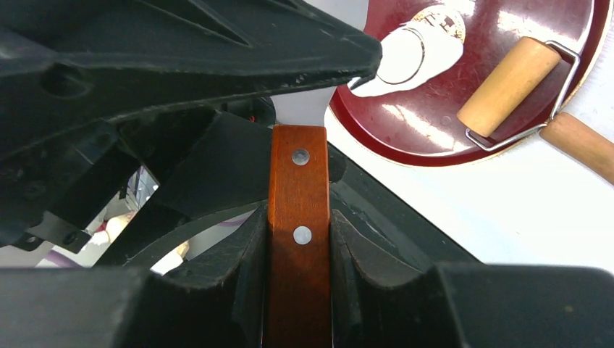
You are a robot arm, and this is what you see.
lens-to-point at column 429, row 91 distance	15.0 inches
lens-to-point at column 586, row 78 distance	11.6 inches
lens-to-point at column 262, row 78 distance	3.3 inches
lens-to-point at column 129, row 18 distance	3.5 inches
